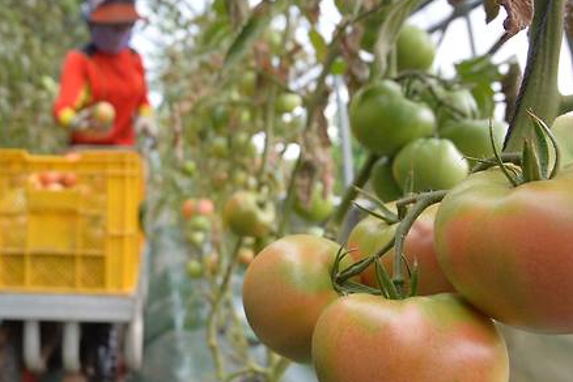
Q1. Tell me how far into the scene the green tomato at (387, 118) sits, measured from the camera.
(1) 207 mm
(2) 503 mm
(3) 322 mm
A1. (2) 503 mm

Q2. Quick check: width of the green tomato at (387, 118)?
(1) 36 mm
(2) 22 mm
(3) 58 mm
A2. (3) 58 mm

